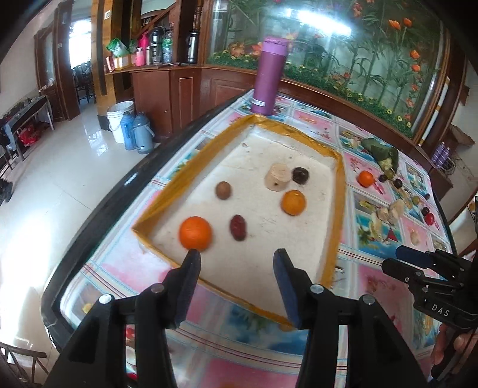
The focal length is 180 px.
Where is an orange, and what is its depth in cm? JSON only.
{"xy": [194, 229], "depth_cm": 17.0}
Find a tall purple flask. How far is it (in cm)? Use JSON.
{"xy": [269, 61], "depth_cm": 32.2}
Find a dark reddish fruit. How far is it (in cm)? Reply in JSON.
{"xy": [238, 223], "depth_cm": 19.7}
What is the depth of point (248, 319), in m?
0.147
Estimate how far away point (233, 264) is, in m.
0.181
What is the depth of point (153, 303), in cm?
6.2
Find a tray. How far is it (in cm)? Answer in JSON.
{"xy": [239, 156], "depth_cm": 29.1}
